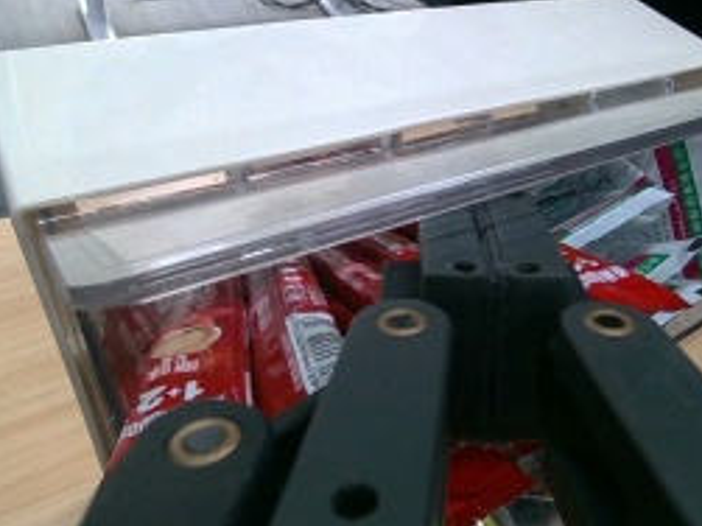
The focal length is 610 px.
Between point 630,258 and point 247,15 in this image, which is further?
point 247,15

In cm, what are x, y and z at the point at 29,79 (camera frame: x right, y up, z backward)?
(-8.1, 4.7, -16.4)

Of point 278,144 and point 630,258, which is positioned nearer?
point 278,144

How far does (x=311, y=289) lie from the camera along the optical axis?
6.56 inches

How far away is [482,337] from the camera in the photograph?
87 millimetres

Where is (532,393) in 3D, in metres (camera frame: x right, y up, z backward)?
(0.027, -0.019, -0.088)

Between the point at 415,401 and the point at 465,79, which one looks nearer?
the point at 415,401

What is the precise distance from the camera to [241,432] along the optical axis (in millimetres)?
63

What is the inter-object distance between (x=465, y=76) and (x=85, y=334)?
5.32 inches

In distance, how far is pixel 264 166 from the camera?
0.157 m

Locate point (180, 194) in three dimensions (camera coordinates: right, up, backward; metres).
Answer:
(-0.039, 0.016, -0.147)

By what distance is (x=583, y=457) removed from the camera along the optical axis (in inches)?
2.80

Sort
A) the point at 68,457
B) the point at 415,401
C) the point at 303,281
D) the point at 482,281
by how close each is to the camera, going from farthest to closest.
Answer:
the point at 68,457, the point at 303,281, the point at 482,281, the point at 415,401

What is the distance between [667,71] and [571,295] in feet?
0.612

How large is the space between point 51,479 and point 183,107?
263 millimetres

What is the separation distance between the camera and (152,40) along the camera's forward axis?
18.4 centimetres

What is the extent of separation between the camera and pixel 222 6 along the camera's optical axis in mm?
2036

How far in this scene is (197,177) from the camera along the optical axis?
0.492 ft

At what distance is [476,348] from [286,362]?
6.2 cm

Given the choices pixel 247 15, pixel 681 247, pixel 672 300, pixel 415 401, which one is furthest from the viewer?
pixel 247 15

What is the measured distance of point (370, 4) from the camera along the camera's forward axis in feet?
6.879

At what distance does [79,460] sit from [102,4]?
67.10 inches

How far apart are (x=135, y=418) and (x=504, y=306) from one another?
66mm
